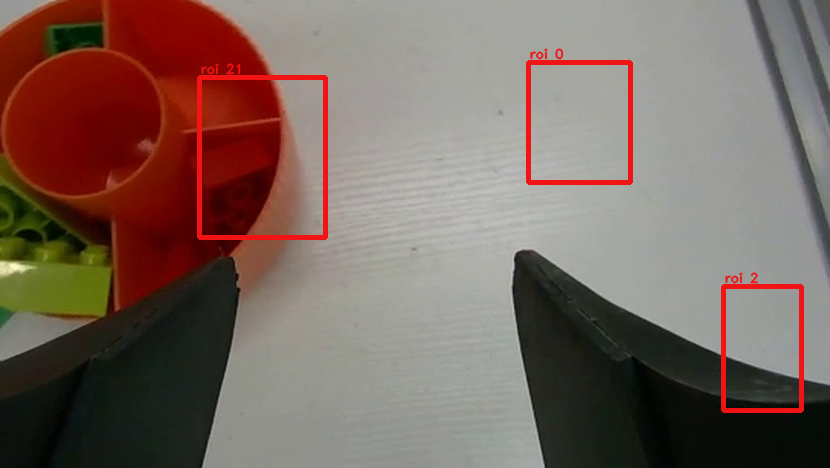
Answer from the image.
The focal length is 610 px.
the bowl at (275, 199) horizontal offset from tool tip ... left by 0.04 metres
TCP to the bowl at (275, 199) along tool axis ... 0.08 metres
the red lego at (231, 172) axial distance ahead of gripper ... 0.09 metres
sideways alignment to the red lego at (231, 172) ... left by 0.06 metres
